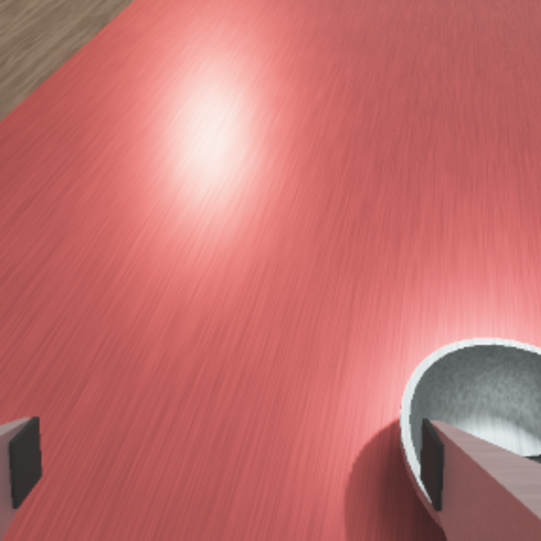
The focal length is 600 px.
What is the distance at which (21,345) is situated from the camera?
0.233 m

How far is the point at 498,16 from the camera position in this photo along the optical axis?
1.729 feet

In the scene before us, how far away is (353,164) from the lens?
344mm

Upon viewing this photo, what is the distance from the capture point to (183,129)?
1.145ft

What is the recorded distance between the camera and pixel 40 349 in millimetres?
233

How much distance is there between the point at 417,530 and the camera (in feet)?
0.665

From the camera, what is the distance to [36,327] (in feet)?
0.789

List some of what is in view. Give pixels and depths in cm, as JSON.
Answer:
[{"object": "bowl", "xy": [534, 417], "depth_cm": 23.1}]
